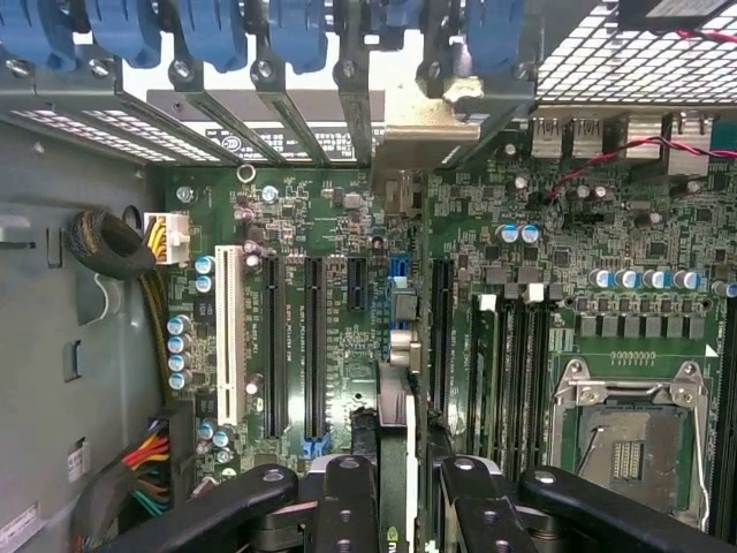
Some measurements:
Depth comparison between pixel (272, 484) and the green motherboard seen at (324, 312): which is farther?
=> The green motherboard seen at (324, 312).
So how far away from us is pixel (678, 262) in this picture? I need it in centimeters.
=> ~21.6 cm.
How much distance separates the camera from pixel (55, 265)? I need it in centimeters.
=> ~15.8 cm.
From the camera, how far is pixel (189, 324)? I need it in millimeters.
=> ~223 mm.
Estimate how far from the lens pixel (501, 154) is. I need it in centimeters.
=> ~21.0 cm.
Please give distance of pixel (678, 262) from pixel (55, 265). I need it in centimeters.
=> ~26.6 cm.
